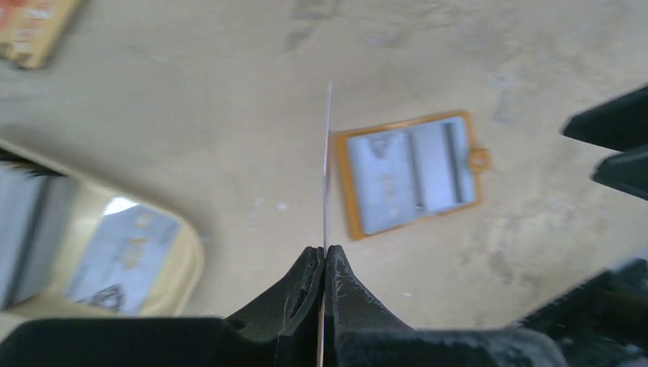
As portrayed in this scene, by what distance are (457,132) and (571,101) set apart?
18.8cm

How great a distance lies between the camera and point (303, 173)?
1.121 feet

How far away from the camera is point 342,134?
349mm

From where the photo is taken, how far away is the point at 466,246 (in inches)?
15.89

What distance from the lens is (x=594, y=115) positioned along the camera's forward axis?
0.198 metres

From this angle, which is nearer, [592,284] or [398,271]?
[398,271]

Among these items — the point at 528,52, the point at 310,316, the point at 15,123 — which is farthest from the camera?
the point at 528,52

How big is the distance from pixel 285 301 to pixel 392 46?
330 millimetres

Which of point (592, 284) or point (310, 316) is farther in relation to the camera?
point (592, 284)

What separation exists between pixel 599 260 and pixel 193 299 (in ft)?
1.674

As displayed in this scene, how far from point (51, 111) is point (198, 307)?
0.614ft

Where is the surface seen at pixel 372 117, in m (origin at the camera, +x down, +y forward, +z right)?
(-0.064, 0.360, 0.048)

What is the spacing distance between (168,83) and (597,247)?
0.548 m

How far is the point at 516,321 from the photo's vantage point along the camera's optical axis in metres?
0.433

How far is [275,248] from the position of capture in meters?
0.336

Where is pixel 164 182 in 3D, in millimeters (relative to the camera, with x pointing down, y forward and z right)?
(-1, 306, -128)

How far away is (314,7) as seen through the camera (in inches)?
13.32

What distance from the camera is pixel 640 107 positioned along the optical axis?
19.1 centimetres

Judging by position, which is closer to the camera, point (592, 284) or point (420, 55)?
point (420, 55)

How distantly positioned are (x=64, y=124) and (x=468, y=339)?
0.330 m

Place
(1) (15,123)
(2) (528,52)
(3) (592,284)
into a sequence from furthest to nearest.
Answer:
(3) (592,284) → (2) (528,52) → (1) (15,123)

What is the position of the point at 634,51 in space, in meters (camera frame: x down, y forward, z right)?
(-0.179, 0.475, 0.421)

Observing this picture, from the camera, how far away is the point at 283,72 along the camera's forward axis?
13.07 inches
